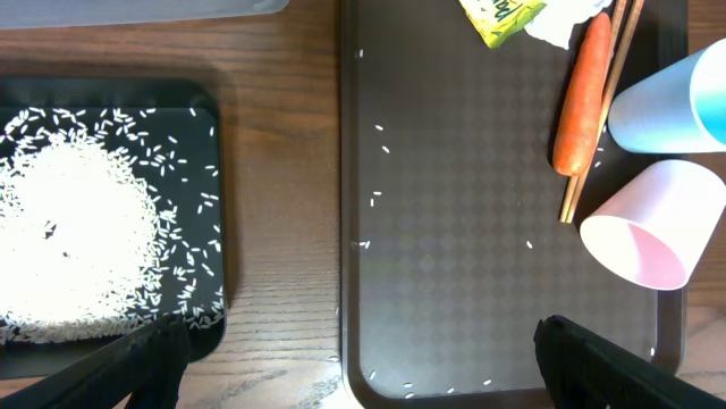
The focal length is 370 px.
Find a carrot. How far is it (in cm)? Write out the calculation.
Position in the image: (575, 141)
Edge pixels: (567, 90), (601, 97)
Size in the image = √((601 − 567)² + (97 − 90)²) = 35 px
Physical size ≈ 2.6 cm
Depth = focal length × physical size ÷ size in the image = 370 × 2.6 ÷ 35 = 27.5 cm
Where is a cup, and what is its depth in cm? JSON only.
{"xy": [664, 228], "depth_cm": 25.0}
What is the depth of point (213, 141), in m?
0.274
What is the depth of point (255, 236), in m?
0.282
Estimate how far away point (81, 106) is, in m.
0.259
